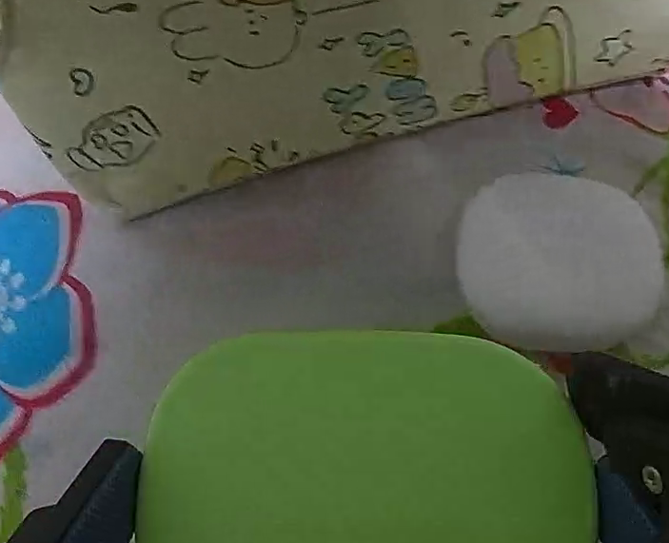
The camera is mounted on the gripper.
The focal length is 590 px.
How far from the camera would you say point x=253, y=451 is, in m? A rough figure will do.
=> 0.11 m
Depth of point x=166, y=533 from the viewer, in m? A rough figure will do.
=> 0.10 m
distance camera point x=657, y=54
In m, please. A rough figure will do.
=> 0.16 m
Is point x=265, y=222 more distant from the camera than 0.1 m? Return a boolean.
=> true
Estimate how far from the lens point x=447, y=466 is. In m, please. A rough figure will do.
=> 0.10 m
Camera-to-point x=152, y=400 range, in m? A rough figure will do.
=> 0.15 m
I want to know how far point x=657, y=54 is from point x=152, y=400. In m, please. A rough figure will do.
=> 0.19 m
